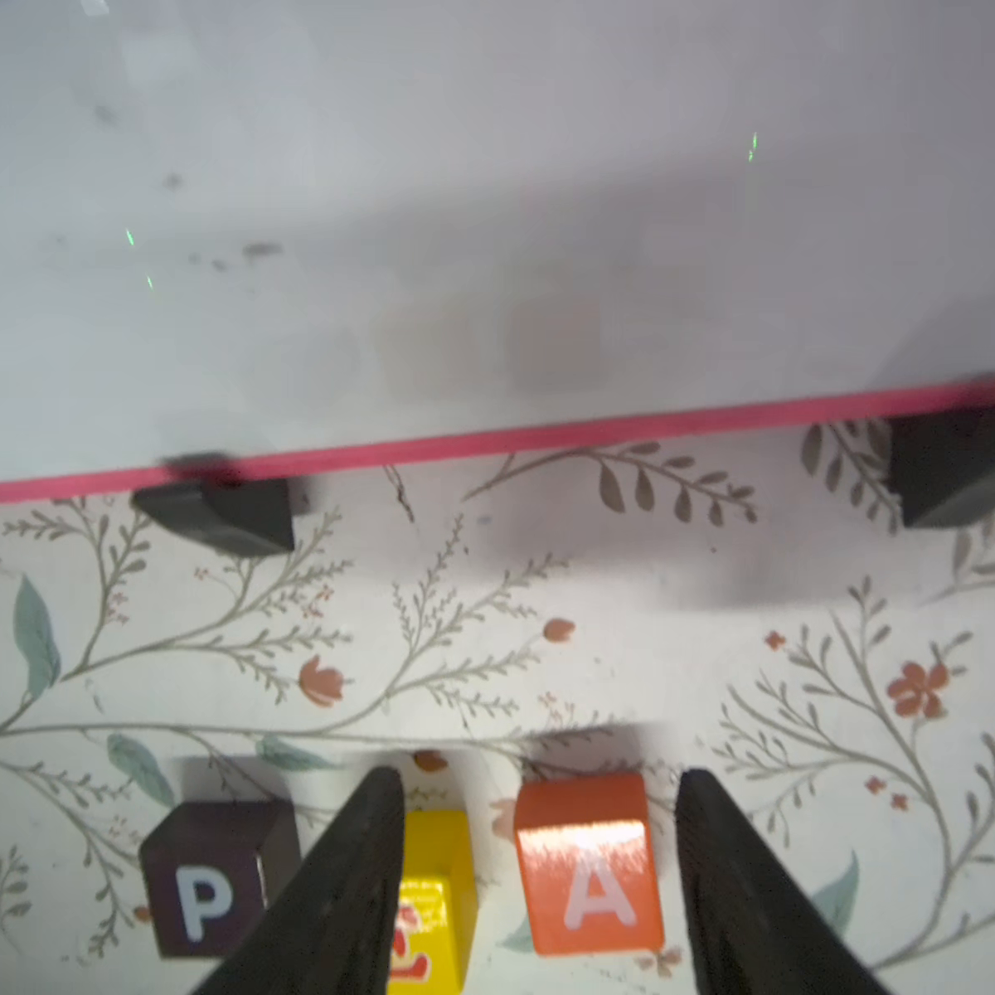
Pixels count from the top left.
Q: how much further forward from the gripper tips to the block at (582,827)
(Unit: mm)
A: Approximately 14 millimeters
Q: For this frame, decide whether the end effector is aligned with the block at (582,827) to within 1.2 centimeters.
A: No
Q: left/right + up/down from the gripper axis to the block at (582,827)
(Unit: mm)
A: 9 millimeters right / 25 millimeters down
